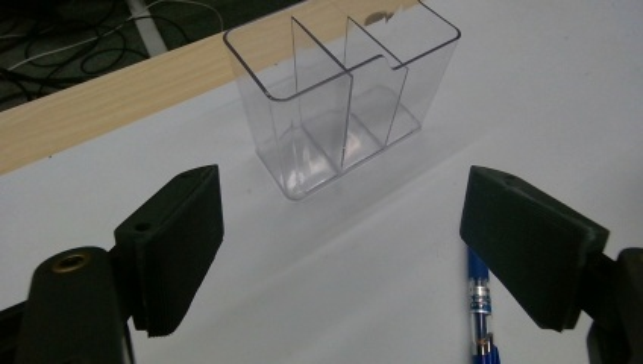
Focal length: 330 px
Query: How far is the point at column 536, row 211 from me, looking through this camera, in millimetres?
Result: about 77 mm
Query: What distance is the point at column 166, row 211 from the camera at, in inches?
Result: about 3.0 in
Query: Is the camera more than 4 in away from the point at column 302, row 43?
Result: yes
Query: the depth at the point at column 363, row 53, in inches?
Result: about 8.7 in
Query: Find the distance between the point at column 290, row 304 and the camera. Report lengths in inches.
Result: about 8.0 in
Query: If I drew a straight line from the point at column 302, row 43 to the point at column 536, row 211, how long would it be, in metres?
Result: about 0.158 m
